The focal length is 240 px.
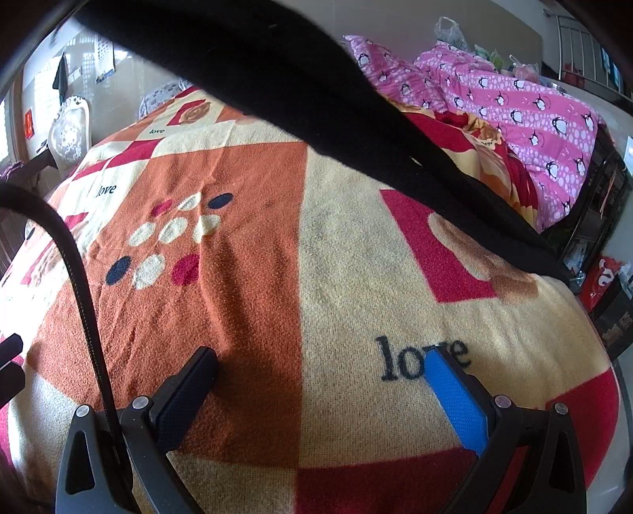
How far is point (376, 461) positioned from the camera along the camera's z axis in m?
0.078

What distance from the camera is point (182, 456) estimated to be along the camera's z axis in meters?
0.075

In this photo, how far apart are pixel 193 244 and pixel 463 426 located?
0.677 feet

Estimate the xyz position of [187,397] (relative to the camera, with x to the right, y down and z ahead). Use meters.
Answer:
(-0.051, 0.045, 0.077)

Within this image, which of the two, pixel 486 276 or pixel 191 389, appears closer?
pixel 191 389

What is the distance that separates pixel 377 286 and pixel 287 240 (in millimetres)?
75

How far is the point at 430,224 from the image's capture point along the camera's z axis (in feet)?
0.644

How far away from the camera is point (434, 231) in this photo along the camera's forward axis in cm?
18.9

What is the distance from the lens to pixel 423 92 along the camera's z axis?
0.734 meters

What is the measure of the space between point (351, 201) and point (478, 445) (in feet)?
0.710

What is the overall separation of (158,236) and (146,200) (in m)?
0.102

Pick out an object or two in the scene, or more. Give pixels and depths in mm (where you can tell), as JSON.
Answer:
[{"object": "pants", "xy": [316, 95]}, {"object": "blanket", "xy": [336, 277], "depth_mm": 152}, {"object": "pink penguin quilt", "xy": [526, 106]}, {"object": "black cable", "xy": [78, 285]}]

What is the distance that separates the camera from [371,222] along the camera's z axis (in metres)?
0.196

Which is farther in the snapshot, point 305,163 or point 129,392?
point 305,163

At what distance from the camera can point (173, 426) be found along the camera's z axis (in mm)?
63

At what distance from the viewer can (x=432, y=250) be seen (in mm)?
170

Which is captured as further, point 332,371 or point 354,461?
point 332,371

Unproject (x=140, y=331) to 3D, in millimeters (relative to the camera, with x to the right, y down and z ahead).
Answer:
(-110, 31, 119)
